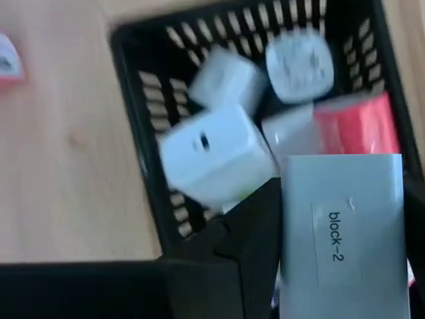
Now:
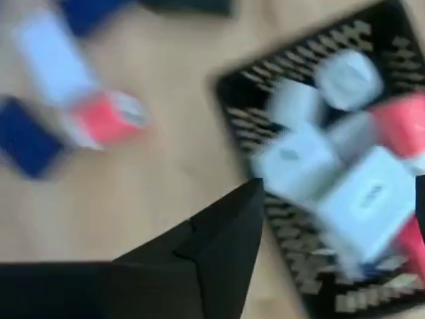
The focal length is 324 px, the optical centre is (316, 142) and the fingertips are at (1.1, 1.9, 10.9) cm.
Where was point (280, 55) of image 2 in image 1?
[220, 16]
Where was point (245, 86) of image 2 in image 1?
[167, 49]
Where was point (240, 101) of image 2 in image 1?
[157, 67]
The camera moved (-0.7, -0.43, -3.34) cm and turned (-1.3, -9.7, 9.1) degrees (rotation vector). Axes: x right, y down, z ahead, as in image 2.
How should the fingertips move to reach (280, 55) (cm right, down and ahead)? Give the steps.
Same point in image 1: (220, 16)
Lens distortion: small
With the camera's turn undone = (220, 16) rotated by (1.3, 9.7, -9.1) degrees = (258, 25)
Disparity in y = 25 - 55 = -30 px
Pixels from centre = 25 - 142 = -117 px
Depth = (focal length * move down - pixels from centre * move ahead) / disparity = (324 * (-0.43) - (-117) * (-3.34)) / (-30) = (-139.32 - 390.78) / (-30) = -530.1 / (-30) = 17.7 cm
Right of the camera = (x - centre x) * depth / focal length = (280 - 316) * 17.7 / 324 = -2.0 cm
Down from the camera = (y - centre y) * depth / focal length = (55 - 142) * 17.7 / 324 = -4.8 cm
From the fingertips = (right, down, depth) - fingertips = (-2.0, -4.8, 17.7) - (1.1, 1.9, 10.9) = (-3.1, -6.7, 6.8) cm
Would closing now pinch that exact spot? no
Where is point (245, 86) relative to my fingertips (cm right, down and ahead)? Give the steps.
Same point in image 1: (167, 49)
Lens distortion: small
With the camera's turn undone = (167, 49) rotated by (1.3, 9.7, -9.1) degrees = (216, 66)
Disparity in x = 216 - 245 = -29 px
Pixels from centre = 216 - 316 = -100 px
Depth = (focal length * move right - pixels from centre * move ahead) / disparity = (324 * (-0.7) - (-100) * (-3.34)) / (-29) = (-226.8 - 334) / (-29) = -560.8 / (-29) = 19.3 cm
Right of the camera = (x - centre x) * depth / focal length = (245 - 316) * 19.3 / 324 = -4.2 cm
Down from the camera = (y - centre y) * depth / focal length = (86 - 142) * 19.3 / 324 = -3.3 cm
From the fingertips = (right, down, depth) - fingertips = (-4.2, -3.3, 19.3) - (1.1, 1.9, 10.9) = (-5.3, -5.2, 8.4) cm
Would closing now pinch that exact spot? no
